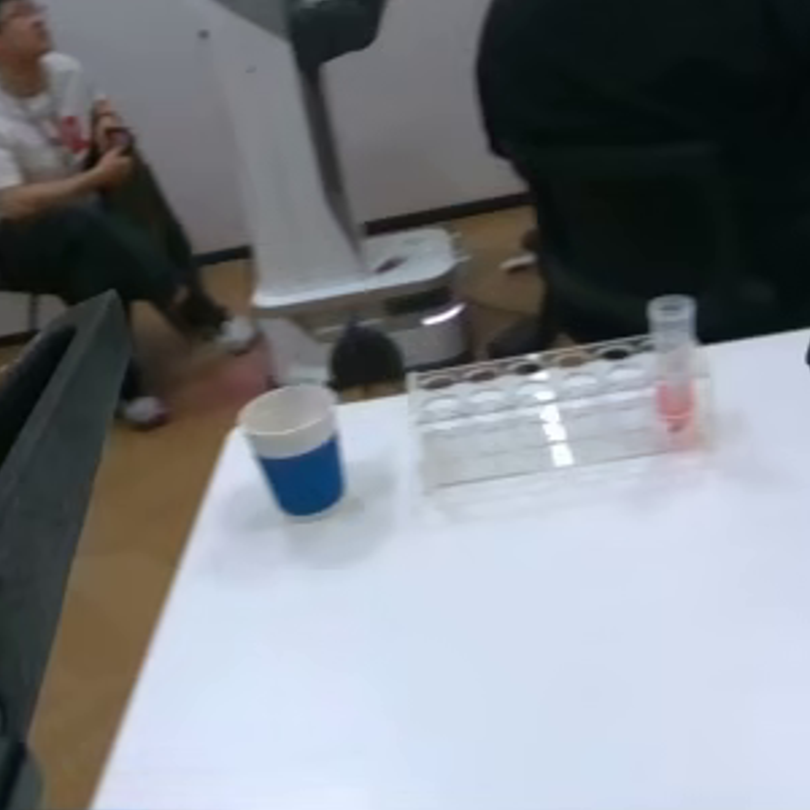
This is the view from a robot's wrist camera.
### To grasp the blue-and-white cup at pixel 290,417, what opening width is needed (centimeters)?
About 6.3cm

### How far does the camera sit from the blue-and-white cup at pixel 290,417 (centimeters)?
About 71.6cm

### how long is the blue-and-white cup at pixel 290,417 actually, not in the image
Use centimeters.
About 10.3cm

